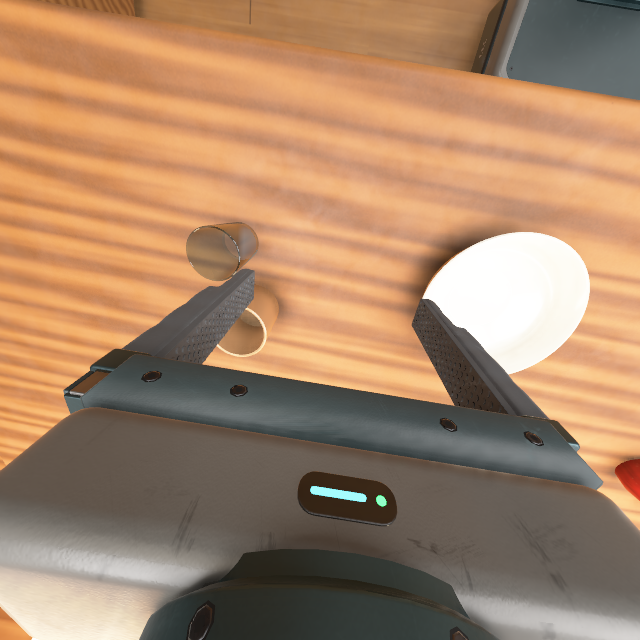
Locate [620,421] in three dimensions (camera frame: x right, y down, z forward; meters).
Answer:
(0.585, 0.198, 0.510)

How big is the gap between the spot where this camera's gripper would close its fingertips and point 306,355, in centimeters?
30.4

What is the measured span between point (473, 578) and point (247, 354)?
14.66 inches

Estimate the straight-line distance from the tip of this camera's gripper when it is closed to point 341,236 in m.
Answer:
0.22

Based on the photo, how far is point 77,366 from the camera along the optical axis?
0.55 metres

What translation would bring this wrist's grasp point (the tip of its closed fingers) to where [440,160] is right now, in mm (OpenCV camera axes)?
(148, -195, 140)

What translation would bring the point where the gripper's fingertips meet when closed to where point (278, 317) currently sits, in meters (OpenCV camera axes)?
(-0.086, 0.013, 0.259)

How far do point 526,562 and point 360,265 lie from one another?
393 millimetres

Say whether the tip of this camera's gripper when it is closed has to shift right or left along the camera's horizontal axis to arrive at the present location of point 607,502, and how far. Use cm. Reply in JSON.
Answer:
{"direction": "right", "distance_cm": 5.1}

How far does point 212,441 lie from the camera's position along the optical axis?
5.6 centimetres

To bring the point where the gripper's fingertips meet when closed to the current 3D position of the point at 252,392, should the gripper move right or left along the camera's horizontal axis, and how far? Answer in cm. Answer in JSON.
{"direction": "left", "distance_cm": 3.1}

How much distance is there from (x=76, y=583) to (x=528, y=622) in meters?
0.07

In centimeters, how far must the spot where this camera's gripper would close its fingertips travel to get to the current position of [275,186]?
25.4

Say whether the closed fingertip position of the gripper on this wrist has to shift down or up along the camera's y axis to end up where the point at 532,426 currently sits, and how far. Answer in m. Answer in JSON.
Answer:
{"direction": "down", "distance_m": 0.048}

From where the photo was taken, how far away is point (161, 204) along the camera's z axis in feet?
1.31

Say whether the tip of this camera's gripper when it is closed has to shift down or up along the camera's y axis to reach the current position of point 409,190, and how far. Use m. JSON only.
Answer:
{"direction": "up", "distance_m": 0.164}

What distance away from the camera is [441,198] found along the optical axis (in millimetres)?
367

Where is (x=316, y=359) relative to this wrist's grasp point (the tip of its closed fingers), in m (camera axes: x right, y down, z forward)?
(-0.019, 0.093, 0.292)

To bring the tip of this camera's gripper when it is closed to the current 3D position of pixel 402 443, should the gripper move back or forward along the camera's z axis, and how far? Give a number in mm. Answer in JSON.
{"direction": "back", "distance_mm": 143}

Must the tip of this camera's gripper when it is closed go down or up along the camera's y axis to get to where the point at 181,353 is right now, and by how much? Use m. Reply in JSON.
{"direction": "down", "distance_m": 0.031}
